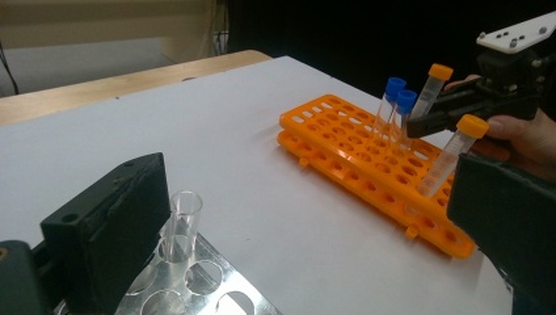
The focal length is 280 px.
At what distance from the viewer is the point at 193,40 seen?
1.77 metres

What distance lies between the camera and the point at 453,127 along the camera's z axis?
31.2 centimetres

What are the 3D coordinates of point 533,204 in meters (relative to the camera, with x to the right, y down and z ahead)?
(0.059, 0.011, 0.064)

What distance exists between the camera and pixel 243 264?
234 mm

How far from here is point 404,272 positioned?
25.7 centimetres

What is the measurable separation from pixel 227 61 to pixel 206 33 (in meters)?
1.31

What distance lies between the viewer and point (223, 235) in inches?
9.95

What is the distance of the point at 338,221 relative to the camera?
29.2cm

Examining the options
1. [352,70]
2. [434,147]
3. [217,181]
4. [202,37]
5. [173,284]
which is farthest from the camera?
[202,37]

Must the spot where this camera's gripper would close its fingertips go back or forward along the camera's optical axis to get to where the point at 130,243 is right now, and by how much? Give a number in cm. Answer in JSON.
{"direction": "back", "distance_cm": 4.7}

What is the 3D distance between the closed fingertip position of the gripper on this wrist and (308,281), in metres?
0.15

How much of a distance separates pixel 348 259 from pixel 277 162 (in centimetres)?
14.1

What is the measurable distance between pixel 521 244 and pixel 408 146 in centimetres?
29.1

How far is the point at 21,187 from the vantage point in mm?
252

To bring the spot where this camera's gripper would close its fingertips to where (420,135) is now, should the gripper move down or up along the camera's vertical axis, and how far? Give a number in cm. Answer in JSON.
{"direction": "up", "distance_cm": 3.0}

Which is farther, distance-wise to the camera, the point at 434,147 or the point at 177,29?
the point at 177,29

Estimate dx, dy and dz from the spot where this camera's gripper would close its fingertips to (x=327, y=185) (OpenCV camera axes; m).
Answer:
(0.048, 0.027, 0.219)

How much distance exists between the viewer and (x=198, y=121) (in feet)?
1.27

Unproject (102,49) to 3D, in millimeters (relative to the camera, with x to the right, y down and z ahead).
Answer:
(-1214, -751, 1971)

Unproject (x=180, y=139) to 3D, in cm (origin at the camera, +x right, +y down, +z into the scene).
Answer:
(-11.7, -2.1, 34.6)

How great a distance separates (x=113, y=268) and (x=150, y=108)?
368mm

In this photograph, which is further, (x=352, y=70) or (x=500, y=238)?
(x=352, y=70)

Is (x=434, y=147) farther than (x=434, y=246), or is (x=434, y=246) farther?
(x=434, y=147)

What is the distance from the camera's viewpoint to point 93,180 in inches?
10.75

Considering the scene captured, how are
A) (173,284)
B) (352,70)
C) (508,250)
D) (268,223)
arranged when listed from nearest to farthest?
(508,250) < (173,284) < (268,223) < (352,70)

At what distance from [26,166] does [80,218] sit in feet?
0.98

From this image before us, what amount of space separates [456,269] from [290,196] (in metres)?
0.17
